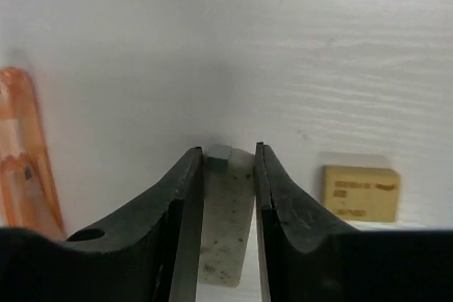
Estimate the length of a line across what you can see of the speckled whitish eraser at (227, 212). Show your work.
Physical span ≈ 5.8 cm
Edge pixels: (224, 285), (230, 147)
Apparent span = √((230 − 224)² + (285 − 147)²) = 138 px
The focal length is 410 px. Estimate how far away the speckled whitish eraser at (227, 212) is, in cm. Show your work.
Distance = focal length × physical span / apparent span = 410 × 5.8 / 138 = 17.2 cm
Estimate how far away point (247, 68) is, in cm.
18.3
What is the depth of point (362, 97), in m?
0.18
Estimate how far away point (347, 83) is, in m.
0.18
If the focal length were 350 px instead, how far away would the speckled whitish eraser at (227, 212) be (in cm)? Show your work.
Distance = focal length × physical span / apparent span = 350 × 5.8 / 138 = 14.7 cm
